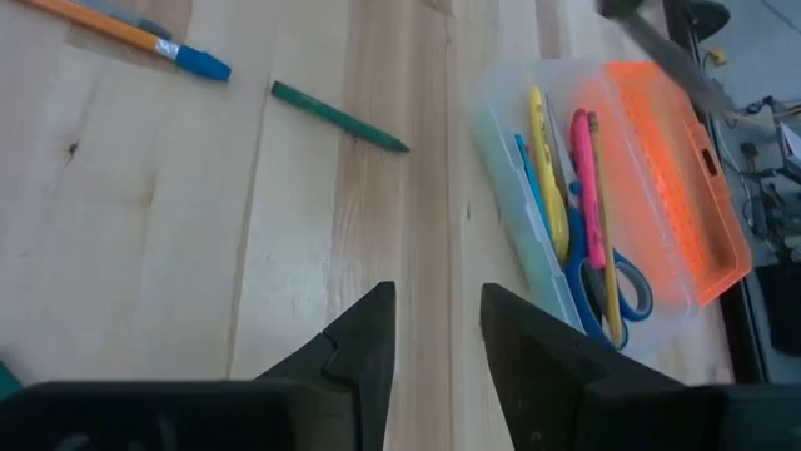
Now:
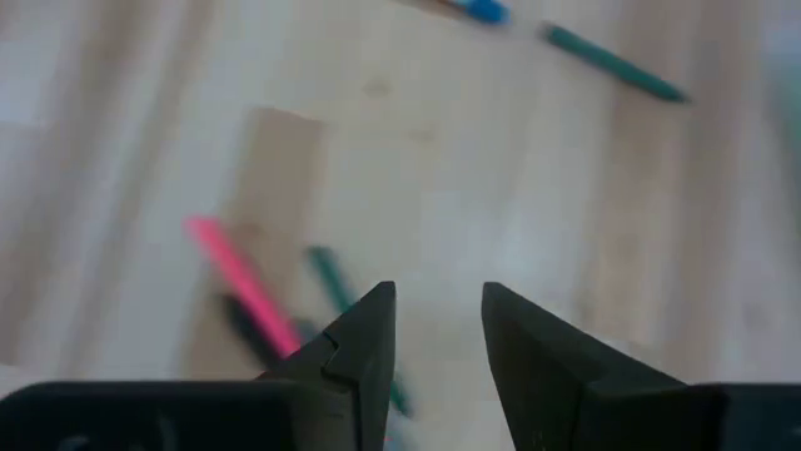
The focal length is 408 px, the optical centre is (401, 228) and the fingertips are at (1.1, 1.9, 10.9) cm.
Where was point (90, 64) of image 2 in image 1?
out of view
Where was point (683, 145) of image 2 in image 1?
[410, 188]
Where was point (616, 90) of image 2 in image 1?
[344, 142]
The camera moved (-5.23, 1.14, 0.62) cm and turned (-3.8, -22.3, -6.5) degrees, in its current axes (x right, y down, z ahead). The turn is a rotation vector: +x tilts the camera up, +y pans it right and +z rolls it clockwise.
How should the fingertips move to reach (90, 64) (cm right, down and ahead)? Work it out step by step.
In image 1: out of view, so can't triangulate
Depth: about 18.7 cm
Right of the camera: about -14.4 cm
Down from the camera: about -7.6 cm
Offset = (right, down, depth) - fingertips = (-14.4, -7.6, 18.7) - (1.1, 1.9, 10.9) = (-15.5, -9.5, 7.8) cm
Between the fingers? no
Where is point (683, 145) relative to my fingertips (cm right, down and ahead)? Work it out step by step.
In image 1: (410, 188)
Lens distortion: small
With the camera's turn undone = (410, 188) rotated by (3.8, 22.3, 6.5) degrees = (586, 166)
Disparity in x = 586 - 683 = -97 px
Pixels from centre = 586 - 401 = 185 px
Depth = (focal length * move right - pixels from centre * move ahead) / disparity = (408 * (-5.23) - 185 * 0.62) / (-97) = (-2133.84 - 114.7) / (-97) = -2248.54 / (-97) = 23.2 cm
Right of the camera: about 16.3 cm
Down from the camera: about -4.7 cm
Offset = (right, down, depth) - fingertips = (16.3, -4.7, 23.2) - (1.1, 1.9, 10.9) = (15.2, -6.6, 12.3) cm
Between the fingers? no
